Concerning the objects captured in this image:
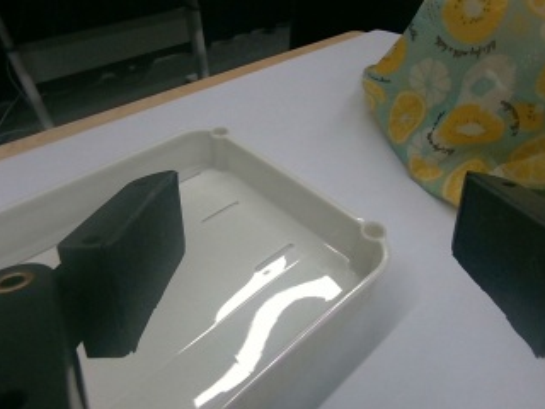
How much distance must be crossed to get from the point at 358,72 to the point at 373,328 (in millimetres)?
395

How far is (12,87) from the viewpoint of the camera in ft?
5.665

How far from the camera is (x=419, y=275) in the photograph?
9.82 inches

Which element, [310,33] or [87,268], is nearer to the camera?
[87,268]

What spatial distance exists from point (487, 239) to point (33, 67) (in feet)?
5.745

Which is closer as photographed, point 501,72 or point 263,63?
point 501,72

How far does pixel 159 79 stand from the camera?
2.079 metres

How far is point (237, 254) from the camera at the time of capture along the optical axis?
26.6 cm

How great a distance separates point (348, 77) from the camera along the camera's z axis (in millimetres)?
499

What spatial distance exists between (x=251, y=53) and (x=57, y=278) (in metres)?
2.461

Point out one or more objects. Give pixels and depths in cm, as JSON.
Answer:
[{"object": "cloth", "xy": [532, 77], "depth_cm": 25.0}]

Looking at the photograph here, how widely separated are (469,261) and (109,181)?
0.267m

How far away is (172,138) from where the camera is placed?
31.5 centimetres

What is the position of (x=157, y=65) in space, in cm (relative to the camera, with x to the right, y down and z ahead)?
(-67.0, -81.5, 221.0)

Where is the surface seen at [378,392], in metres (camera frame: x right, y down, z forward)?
(0.057, 0.101, 0.194)

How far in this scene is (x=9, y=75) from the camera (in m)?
1.639

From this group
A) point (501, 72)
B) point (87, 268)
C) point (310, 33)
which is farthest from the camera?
point (310, 33)

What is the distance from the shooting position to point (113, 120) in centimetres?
42.0
